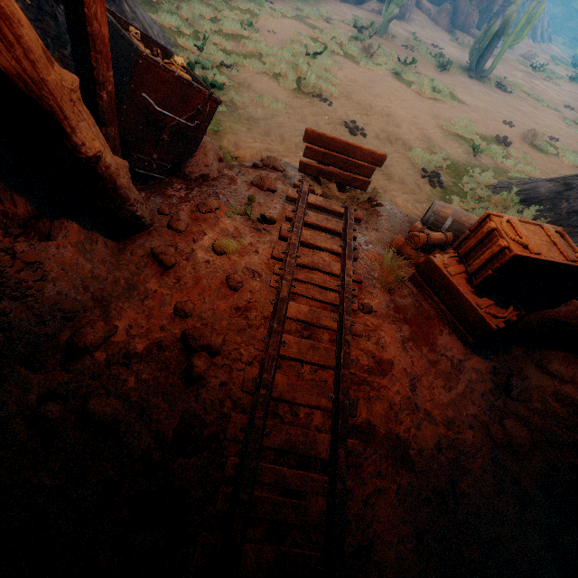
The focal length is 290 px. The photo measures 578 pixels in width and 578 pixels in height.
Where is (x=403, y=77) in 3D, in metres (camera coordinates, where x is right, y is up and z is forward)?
(4.48, 8.31, 11.34)

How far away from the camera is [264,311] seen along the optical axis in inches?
118

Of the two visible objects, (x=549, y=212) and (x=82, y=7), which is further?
(x=549, y=212)

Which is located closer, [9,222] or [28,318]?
[9,222]

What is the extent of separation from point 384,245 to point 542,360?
2.29 meters

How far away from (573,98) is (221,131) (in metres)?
24.8

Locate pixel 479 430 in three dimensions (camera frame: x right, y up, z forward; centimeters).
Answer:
(188, -140, 285)

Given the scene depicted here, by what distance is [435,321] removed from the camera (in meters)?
3.54

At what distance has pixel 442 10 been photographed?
68.9 feet

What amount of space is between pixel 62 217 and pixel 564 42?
7556cm

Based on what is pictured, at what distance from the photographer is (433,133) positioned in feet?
28.3

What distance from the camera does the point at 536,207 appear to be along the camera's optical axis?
5.70 meters

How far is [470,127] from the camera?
9562mm

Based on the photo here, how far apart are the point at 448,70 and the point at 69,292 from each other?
18.2 m

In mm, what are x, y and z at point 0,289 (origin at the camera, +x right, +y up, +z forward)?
(-1857, -3, 1860)

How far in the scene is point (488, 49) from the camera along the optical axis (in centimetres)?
1436

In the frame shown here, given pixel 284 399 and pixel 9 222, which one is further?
pixel 284 399

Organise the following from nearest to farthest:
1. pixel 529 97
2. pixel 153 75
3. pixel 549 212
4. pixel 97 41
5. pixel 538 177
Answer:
1. pixel 97 41
2. pixel 153 75
3. pixel 549 212
4. pixel 538 177
5. pixel 529 97

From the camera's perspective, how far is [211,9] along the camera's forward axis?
972 centimetres

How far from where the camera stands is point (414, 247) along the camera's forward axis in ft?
13.1

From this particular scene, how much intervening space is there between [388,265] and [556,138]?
13.4 meters

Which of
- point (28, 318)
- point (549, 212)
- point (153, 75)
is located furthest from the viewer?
point (549, 212)

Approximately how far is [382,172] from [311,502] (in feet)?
20.5
